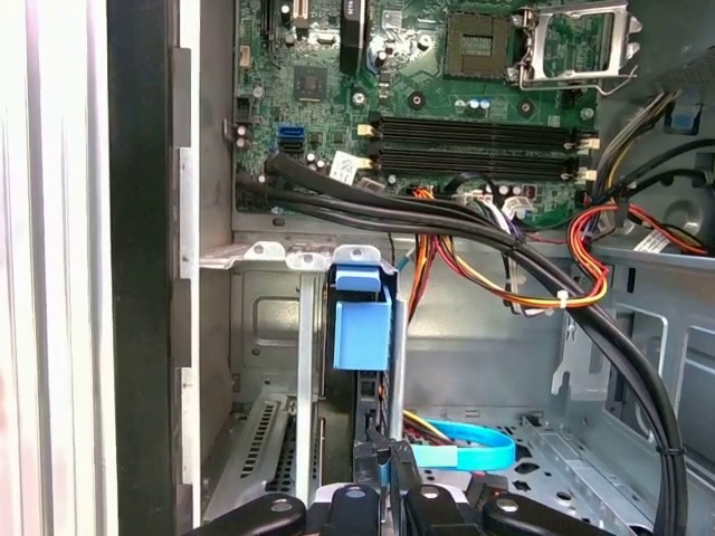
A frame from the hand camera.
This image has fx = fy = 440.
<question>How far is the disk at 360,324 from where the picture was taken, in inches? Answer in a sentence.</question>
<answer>The disk at 360,324 is at a depth of 6.6 inches.</answer>
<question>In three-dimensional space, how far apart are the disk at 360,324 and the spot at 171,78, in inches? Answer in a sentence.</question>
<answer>The disk at 360,324 and the spot at 171,78 sit about 4.2 inches from each other.</answer>
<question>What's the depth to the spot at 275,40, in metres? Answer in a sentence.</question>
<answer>The camera is separated from the spot at 275,40 by 0.285 metres.</answer>
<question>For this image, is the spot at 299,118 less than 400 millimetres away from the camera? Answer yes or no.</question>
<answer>Yes.</answer>
